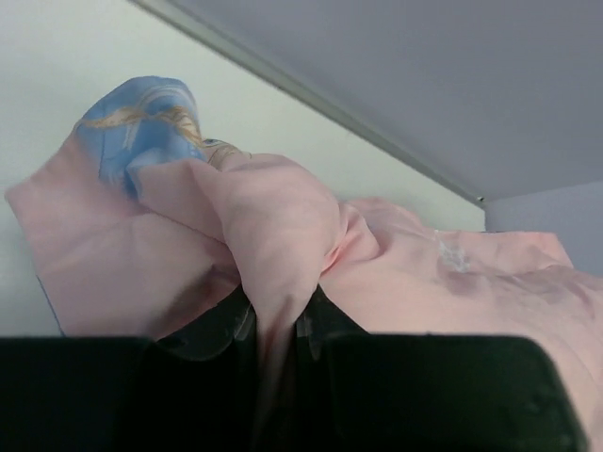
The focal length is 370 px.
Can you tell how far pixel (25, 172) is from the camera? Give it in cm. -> About 29.8 centimetres.
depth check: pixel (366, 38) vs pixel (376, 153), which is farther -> Pixel (376, 153) lies farther out.
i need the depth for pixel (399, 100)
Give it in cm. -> Around 54.7 centimetres.
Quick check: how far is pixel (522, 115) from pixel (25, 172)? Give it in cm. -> 63.9 centimetres or so.
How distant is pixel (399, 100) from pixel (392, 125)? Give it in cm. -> Just about 7.3 centimetres.
